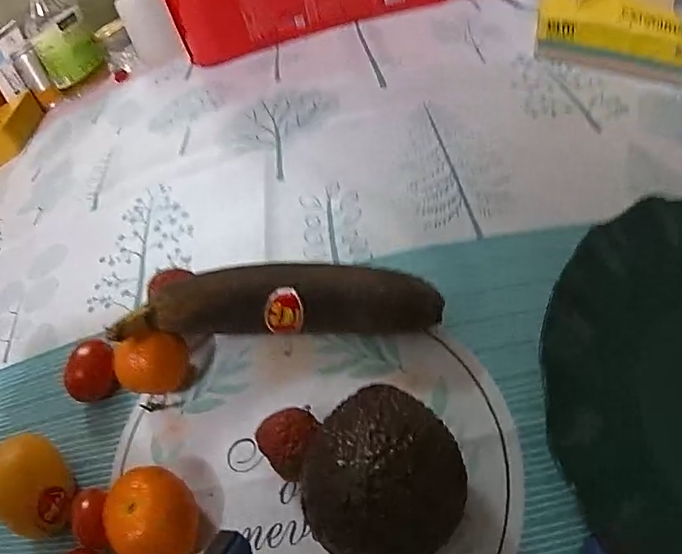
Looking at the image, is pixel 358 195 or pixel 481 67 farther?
pixel 481 67

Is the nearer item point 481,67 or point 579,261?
point 579,261

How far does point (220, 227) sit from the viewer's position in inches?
12.51

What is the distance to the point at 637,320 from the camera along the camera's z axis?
205 millimetres

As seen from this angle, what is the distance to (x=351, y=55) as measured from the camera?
1.427 feet

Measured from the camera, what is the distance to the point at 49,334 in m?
0.304

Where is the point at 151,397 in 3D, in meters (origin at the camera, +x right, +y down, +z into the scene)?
(-0.104, 0.059, 0.250)

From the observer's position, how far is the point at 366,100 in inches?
14.82

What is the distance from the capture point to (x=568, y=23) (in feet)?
1.126

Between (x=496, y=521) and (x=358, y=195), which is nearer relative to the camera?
(x=496, y=521)

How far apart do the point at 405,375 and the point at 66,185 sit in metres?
0.385

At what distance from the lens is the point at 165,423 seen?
0.238m

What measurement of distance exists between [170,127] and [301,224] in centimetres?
21.2

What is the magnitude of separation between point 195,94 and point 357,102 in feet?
0.593

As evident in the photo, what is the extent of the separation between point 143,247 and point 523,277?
0.245m

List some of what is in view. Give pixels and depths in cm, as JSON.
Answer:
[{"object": "yellow lemon", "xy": [29, 484], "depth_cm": 19.4}, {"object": "dark avocado", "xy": [384, 478], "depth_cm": 14.9}, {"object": "lychee", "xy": [284, 438], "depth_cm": 18.9}, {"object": "blackened banana", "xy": [299, 308], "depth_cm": 23.0}, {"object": "yellow tissue box", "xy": [617, 32], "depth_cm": 33.0}]

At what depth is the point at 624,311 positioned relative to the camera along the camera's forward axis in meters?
0.206

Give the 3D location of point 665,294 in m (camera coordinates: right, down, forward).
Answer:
(0.161, 0.001, 0.211)
